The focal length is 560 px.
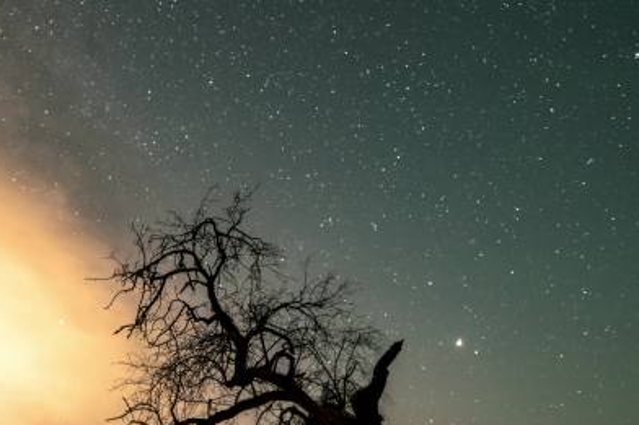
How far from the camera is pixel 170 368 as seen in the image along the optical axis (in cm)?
1157

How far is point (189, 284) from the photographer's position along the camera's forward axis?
12.7 meters

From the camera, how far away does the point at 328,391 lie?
12370 mm

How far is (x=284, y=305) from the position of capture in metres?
12.5

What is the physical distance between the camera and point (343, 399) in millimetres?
12357
